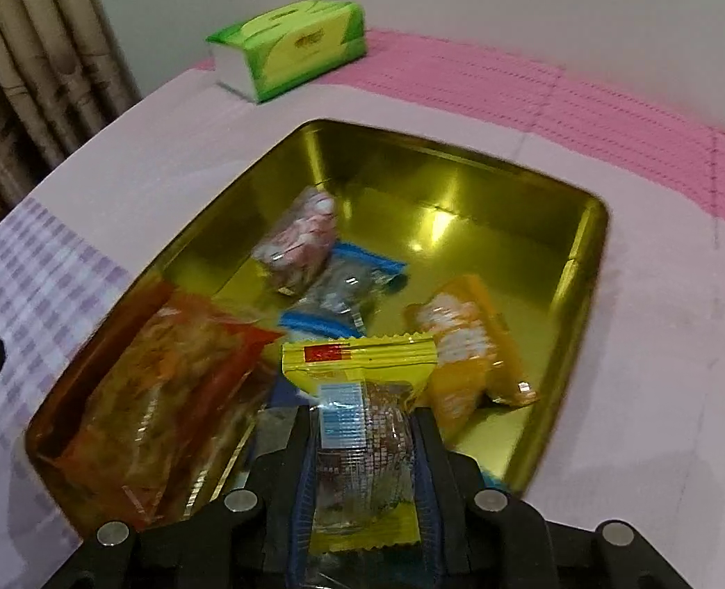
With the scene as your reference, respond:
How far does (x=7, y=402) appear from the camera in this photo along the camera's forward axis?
0.20 m

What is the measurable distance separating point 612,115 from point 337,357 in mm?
337

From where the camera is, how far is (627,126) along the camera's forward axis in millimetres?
290

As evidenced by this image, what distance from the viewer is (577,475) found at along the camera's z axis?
151 millimetres

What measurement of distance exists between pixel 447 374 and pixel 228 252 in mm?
135

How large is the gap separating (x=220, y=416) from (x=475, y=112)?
0.29 meters

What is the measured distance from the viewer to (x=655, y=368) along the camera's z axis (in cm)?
17.2

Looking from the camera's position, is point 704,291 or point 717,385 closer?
point 717,385

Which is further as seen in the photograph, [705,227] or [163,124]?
[163,124]

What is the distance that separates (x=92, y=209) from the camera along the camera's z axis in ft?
0.99

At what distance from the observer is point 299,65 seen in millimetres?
359

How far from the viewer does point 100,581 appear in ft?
0.16

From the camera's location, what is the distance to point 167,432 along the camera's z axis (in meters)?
0.14

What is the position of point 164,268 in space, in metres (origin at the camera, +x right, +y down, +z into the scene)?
(-0.093, -0.013, 0.188)

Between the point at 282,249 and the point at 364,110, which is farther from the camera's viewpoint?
the point at 364,110

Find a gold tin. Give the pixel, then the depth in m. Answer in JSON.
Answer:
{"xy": [437, 186], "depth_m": 0.231}

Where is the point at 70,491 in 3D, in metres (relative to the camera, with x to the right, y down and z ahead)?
(-0.119, 0.079, 0.131)

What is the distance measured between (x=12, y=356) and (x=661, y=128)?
539 mm

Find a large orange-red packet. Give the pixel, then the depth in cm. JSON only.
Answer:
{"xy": [173, 394], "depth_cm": 14.1}
